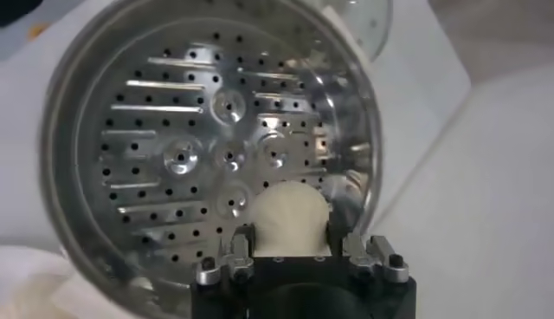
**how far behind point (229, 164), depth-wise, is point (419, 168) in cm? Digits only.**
31.8

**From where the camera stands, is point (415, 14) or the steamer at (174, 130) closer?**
steamer at (174, 130)

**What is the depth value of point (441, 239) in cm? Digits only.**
48.4

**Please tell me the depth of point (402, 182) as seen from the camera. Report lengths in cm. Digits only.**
61.2

